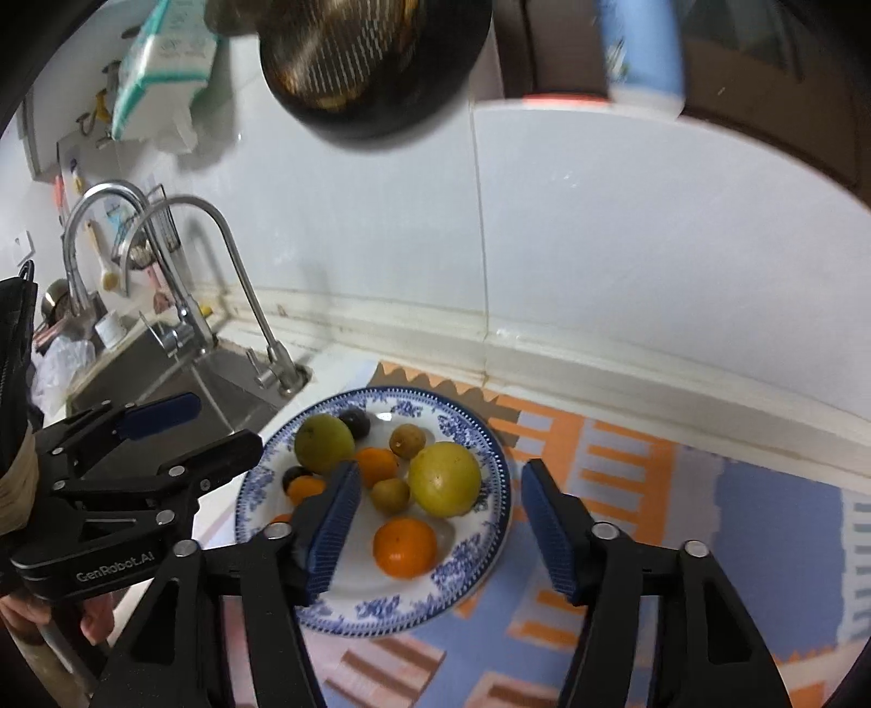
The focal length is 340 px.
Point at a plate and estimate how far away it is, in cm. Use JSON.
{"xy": [463, 561], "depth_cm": 18.6}
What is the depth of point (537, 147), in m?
0.186
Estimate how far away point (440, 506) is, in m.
0.199
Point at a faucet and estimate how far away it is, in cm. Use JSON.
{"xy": [255, 309], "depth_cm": 31.2}
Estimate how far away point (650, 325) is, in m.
0.228
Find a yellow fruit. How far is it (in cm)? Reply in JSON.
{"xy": [445, 478], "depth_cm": 19.9}
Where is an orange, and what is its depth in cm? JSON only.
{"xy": [404, 546], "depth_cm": 17.5}
